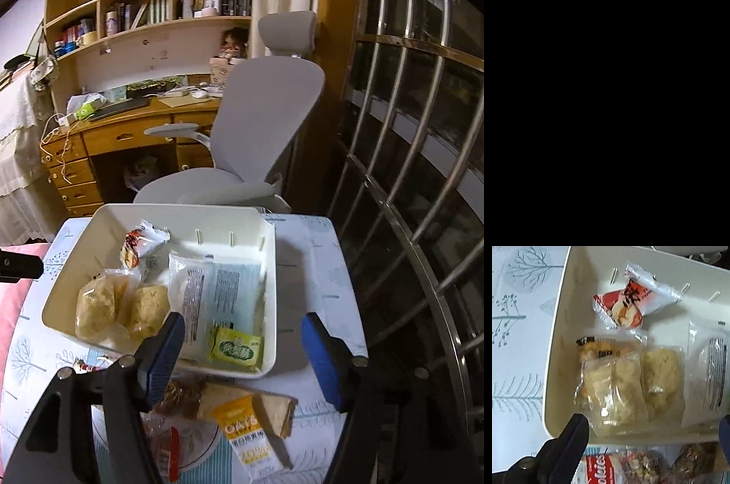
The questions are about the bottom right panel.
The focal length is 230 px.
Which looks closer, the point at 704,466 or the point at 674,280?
the point at 704,466

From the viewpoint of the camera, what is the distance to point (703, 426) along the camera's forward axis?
293 mm

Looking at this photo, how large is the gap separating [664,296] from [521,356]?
211 mm

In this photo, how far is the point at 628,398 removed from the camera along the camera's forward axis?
0.239 m

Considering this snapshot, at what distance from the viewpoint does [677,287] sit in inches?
13.82

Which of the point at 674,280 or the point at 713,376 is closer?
the point at 713,376

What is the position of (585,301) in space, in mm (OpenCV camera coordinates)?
(-40, -95, 334)

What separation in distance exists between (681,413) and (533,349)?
0.222 meters

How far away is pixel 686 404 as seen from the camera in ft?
0.941

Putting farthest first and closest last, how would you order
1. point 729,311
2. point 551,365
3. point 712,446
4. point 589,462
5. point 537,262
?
point 729,311 > point 537,262 > point 712,446 > point 589,462 > point 551,365

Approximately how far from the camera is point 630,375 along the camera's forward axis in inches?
9.60

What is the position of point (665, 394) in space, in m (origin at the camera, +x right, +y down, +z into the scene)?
(0.071, 0.038, 0.291)

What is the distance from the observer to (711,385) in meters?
0.285

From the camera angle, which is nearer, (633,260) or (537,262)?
(633,260)

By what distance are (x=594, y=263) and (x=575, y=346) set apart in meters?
0.122

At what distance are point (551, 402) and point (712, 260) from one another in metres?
0.589

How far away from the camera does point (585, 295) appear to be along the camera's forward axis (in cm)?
33.5

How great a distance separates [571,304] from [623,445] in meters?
0.206

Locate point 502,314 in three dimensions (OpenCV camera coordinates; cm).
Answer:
(-16.6, -7.3, 31.3)

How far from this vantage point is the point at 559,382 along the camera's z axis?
25.8 centimetres

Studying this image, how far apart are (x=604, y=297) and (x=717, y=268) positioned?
0.175 meters

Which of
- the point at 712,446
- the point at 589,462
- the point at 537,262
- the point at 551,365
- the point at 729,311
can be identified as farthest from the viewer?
the point at 729,311

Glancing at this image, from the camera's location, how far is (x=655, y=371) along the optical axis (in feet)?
0.974
